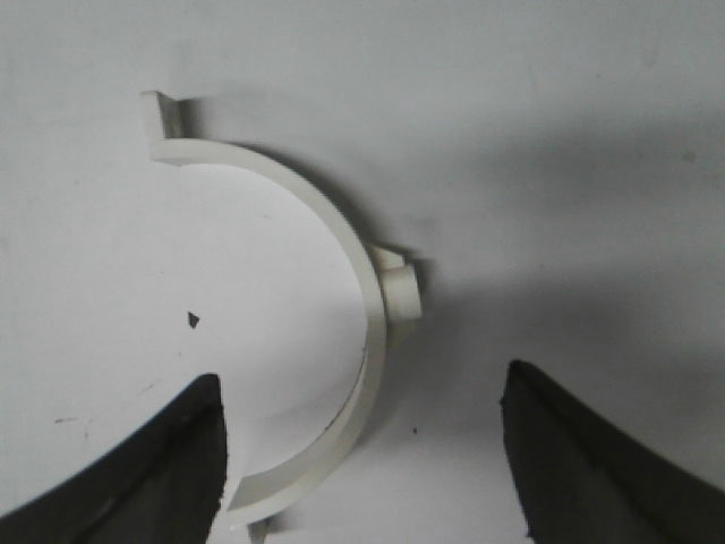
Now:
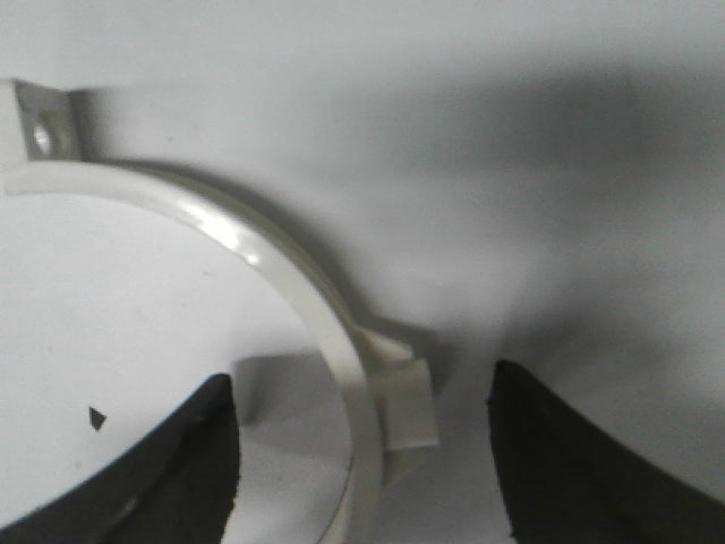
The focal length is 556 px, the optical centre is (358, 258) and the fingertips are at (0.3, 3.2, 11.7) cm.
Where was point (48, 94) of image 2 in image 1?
[170, 101]
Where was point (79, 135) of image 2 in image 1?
[183, 128]
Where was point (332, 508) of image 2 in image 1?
[352, 381]
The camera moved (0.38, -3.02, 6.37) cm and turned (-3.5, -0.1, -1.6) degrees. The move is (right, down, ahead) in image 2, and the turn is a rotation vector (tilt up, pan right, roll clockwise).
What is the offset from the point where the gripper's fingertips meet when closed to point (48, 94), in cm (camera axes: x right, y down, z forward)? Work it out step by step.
Match in image 1: (170, 101)
Lens distortion: small
With the camera's turn undone = (170, 101) rotated by (3.5, 0.1, 1.6) degrees = (172, 58)
Parallax in x = 172 - 48 = 124 px
Pixels from centre = 172 - 358 = -186 px
Depth = (focal length · move right - pixels from centre · move ahead) / parallax = (556 · 0.38 - (-186) · 6.37) / 124 = (211.28 - (-1184.82)) / 124 = 1396.1 / 124 = 11.3 cm
Right of the camera = (x - centre x) · depth / focal length = (48 - 358) · 11.3 / 556 = -6.3 cm
Down from the camera = (y - centre y) · depth / focal length = (94 - 258) · 11.3 / 556 = -3.3 cm
From the fingertips = (right, down, depth) - fingertips = (-6.3, -3.3, 11.3) - (0.3, 3.2, 11.7) = (-6.6, -6.5, -0.4) cm
Between the fingers? no
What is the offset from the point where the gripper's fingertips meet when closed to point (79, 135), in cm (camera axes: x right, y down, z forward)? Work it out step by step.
Match in image 1: (183, 128)
Lens distortion: small
With the camera's turn undone = (183, 128) rotated by (3.5, 0.1, 1.6) degrees = (185, 87)
Parallax in x = 185 - 79 = 106 px
Pixels from centre = 185 - 358 = -173 px
Depth = (focal length · move right - pixels from centre · move ahead) / parallax = (556 · 0.38 - (-173) · 6.37) / 106 = (211.28 - (-1102.01)) / 106 = 1313.29 / 106 = 12.4 cm
Right of the camera = (x - centre x) · depth / focal length = (79 - 358) · 12.4 / 556 = -6.2 cm
Down from the camera = (y - centre y) · depth / focal length = (135 - 258) · 12.4 / 556 = -2.7 cm
From the fingertips = (right, down, depth) - fingertips = (-6.2, -2.7, 12.4) - (0.3, 3.2, 11.7) = (-6.5, -5.9, 0.7) cm
Between the fingers? no
